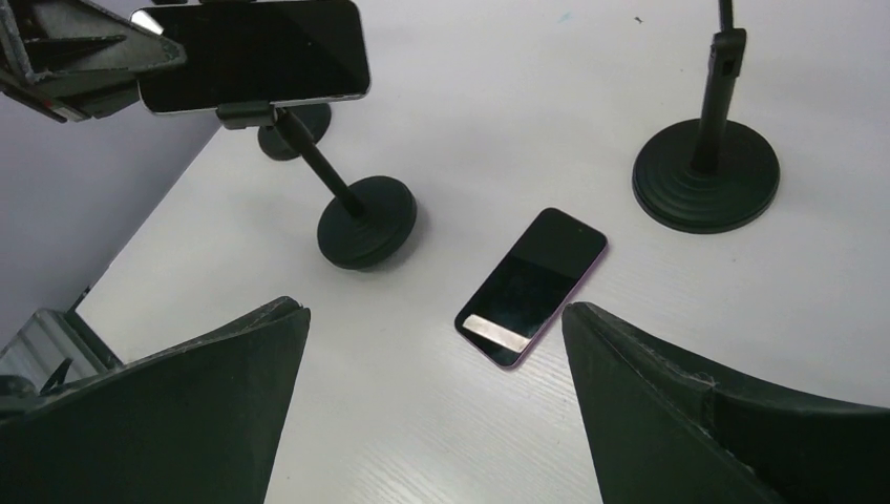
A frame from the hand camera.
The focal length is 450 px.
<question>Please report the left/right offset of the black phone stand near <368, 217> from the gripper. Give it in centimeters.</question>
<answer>left 7 cm</answer>
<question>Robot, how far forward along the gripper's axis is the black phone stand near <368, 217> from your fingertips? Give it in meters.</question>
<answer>~0.24 m</answer>
